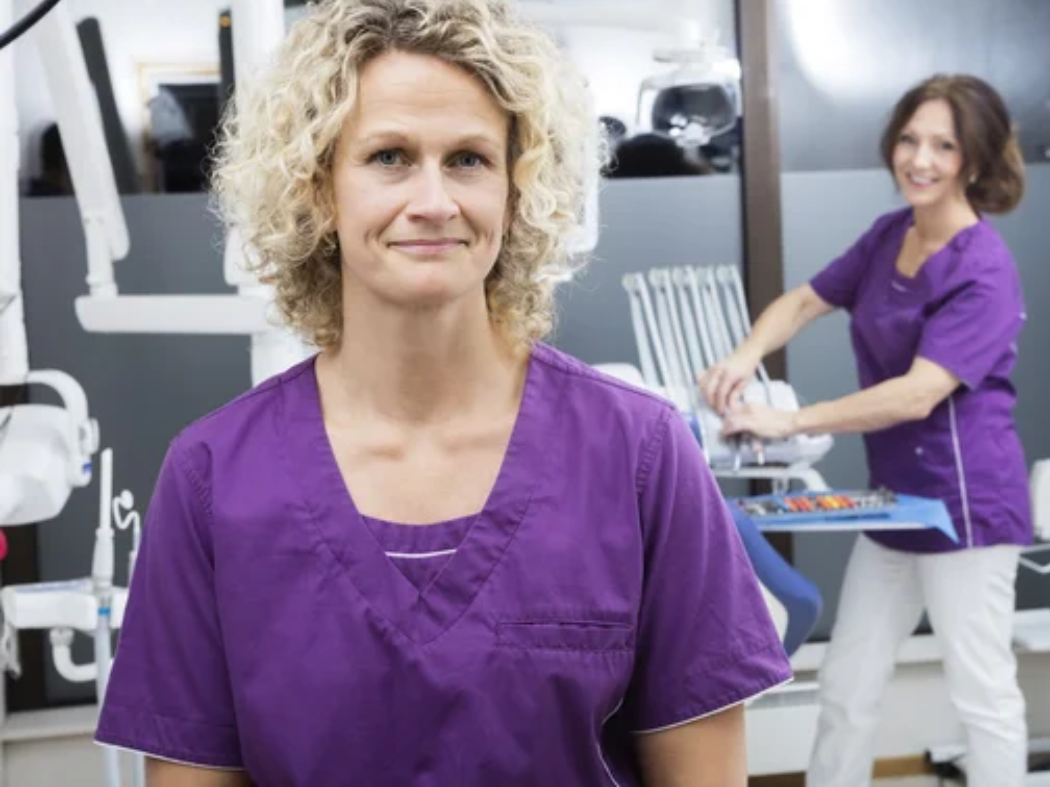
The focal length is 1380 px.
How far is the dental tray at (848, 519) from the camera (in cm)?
206.2
